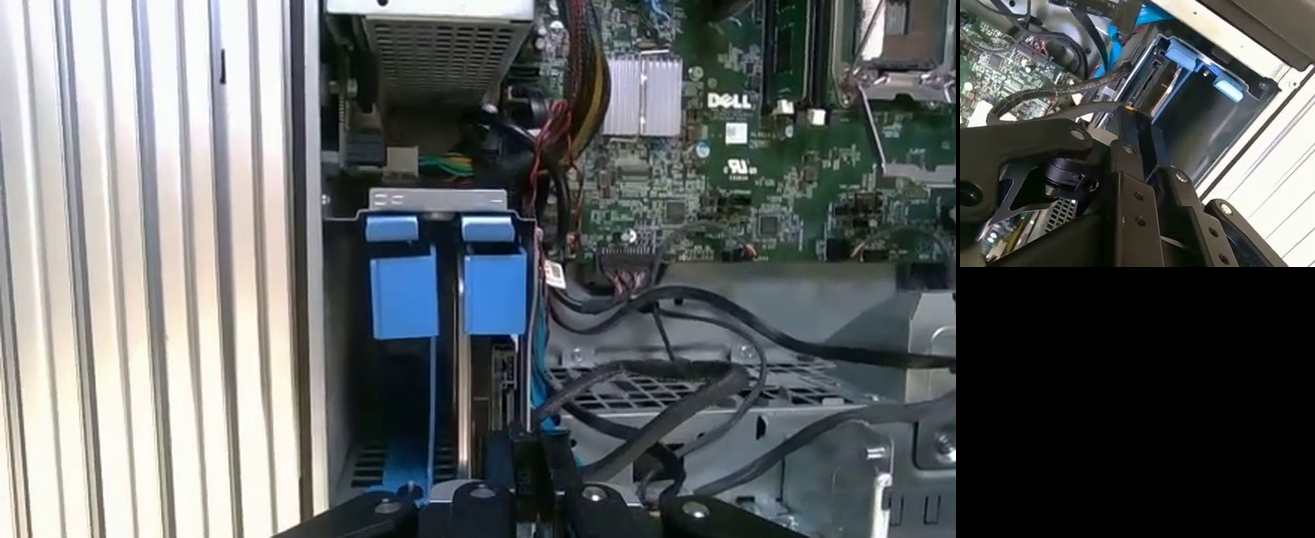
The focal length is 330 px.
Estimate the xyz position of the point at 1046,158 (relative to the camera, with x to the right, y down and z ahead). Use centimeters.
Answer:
(-2.7, 0.7, 9.7)

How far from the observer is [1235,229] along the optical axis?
0.110 meters

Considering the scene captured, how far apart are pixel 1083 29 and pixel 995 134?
0.246 meters

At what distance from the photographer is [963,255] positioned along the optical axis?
0.066m

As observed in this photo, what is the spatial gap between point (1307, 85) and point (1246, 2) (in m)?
0.217

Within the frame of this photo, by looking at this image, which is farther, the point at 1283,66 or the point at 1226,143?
the point at 1226,143

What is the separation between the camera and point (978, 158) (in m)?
0.078

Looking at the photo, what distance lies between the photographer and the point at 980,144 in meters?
0.083

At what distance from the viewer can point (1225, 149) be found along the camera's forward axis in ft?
0.638

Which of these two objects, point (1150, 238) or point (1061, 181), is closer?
point (1150, 238)

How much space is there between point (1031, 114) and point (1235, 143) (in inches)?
8.74

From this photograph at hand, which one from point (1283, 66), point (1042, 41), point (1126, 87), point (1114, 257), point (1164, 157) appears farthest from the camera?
point (1042, 41)

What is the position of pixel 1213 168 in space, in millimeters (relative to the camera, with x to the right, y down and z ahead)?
(44, 21, 194)

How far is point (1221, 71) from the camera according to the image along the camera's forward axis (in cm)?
18.3

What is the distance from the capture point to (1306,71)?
0.164 m

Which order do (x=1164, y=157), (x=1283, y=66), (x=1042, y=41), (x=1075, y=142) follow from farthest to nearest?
1. (x=1042, y=41)
2. (x=1283, y=66)
3. (x=1164, y=157)
4. (x=1075, y=142)

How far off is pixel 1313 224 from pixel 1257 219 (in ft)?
0.227

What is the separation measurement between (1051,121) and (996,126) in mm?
20

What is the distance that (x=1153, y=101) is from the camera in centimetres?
19.4

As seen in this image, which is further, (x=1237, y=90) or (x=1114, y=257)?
(x=1237, y=90)

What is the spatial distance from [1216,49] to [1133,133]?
6.5cm

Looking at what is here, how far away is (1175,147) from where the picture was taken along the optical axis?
0.257 metres

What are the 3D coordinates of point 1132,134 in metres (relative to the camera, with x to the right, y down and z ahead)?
(-0.002, 0.001, 0.141)
